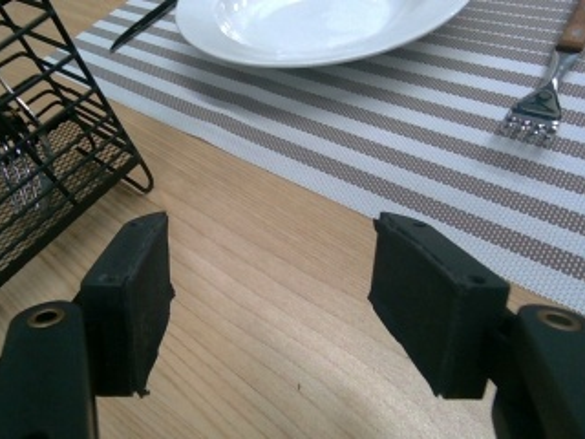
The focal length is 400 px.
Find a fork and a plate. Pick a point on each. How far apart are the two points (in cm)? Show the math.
Fork: pixel (532, 121), depth ≈ 21.1 cm
Plate: pixel (253, 32), depth ≈ 31.3 cm
Gap across the image ≈ 17.4 cm
Depth gap = 31.3 - 21.1 = 10.2 cm
Distance = √(gap across the image² + depth gap²) = √(17.4² + 10.2²) = 20.2 cm
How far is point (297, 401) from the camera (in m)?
0.159
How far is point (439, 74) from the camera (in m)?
0.252
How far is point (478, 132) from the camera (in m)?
0.218
